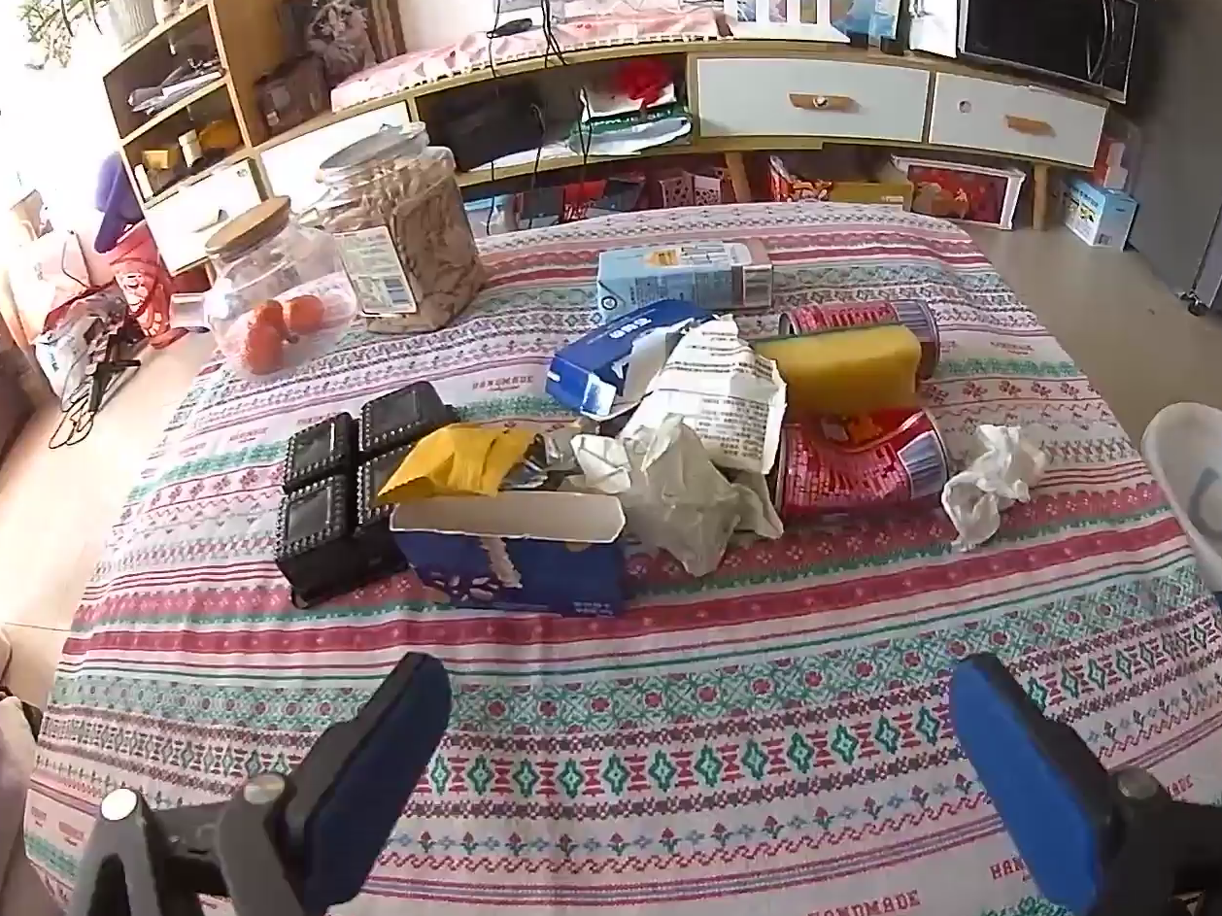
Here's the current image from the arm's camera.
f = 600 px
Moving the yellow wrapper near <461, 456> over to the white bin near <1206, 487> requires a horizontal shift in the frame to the right.
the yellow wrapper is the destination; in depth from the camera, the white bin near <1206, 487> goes closer
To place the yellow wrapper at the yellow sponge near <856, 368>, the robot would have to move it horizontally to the right in the image.
